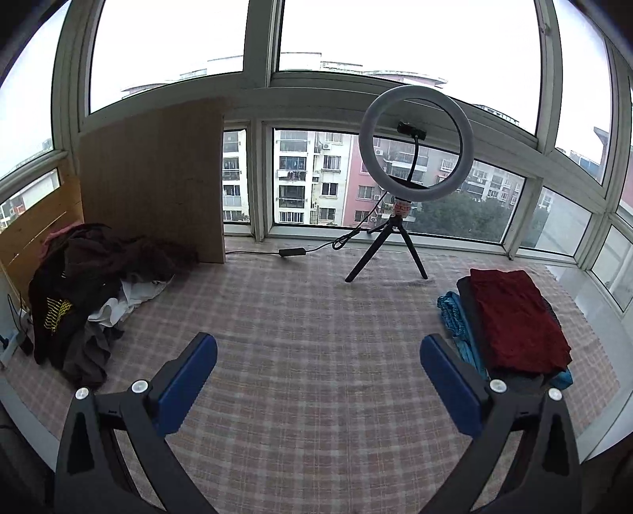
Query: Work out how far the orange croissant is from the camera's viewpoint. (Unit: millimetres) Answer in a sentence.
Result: I don't see the orange croissant anywhere in the frame.
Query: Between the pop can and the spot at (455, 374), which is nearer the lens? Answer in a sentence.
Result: I don't see the pop can anywhere in the frame.
Query: Point to a tripod.
Result: (415, 157)
